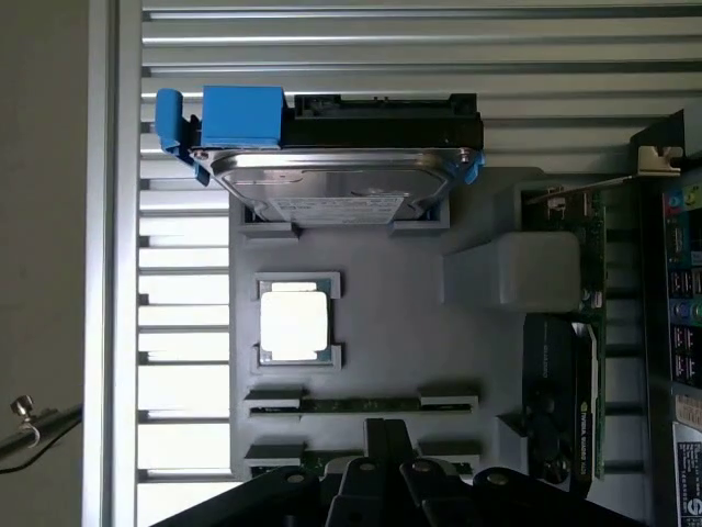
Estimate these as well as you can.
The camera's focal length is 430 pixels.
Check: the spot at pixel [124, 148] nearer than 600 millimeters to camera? yes
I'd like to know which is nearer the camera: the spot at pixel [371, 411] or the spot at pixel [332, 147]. spot at pixel [332, 147]
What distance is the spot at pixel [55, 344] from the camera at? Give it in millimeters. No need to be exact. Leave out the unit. 1057
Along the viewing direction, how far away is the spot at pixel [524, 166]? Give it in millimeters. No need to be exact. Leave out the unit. 298
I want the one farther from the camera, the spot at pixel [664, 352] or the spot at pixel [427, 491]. spot at pixel [664, 352]
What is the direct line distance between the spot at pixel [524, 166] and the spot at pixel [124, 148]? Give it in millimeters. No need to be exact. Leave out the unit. 280
